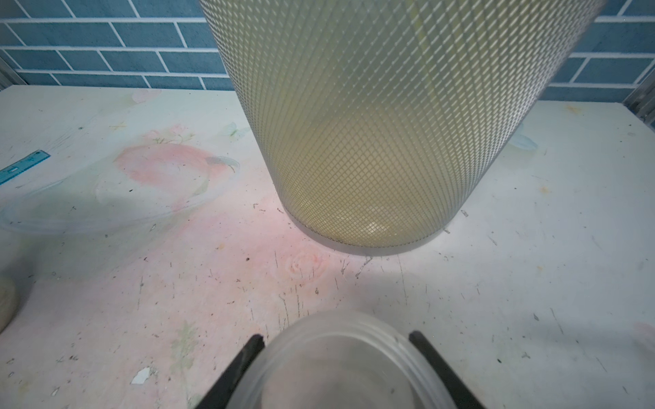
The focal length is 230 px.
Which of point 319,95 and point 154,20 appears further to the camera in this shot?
point 154,20

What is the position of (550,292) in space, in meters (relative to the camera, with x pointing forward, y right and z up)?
(0.198, 0.190, -0.064)

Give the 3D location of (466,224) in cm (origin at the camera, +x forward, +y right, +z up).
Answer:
(24.1, 14.2, -1.2)

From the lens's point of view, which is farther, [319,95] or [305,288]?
[305,288]

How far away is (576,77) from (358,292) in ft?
1.611

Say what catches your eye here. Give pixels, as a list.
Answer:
- yellow-lined mesh bin (372, 124)
- clear round jar (336, 376)

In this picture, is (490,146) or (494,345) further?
(494,345)

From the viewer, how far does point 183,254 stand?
23.0 cm

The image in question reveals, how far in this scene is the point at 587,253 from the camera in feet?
0.714

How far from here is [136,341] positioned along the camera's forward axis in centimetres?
18.5

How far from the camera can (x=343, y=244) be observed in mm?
224

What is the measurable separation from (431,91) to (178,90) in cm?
50.5

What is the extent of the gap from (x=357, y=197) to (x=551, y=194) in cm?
25.5

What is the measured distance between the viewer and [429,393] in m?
0.070

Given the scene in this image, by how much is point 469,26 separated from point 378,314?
179 mm

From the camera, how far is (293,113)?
0.392 feet

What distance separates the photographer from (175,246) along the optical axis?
23.6 cm

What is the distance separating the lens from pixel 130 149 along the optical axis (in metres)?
0.334
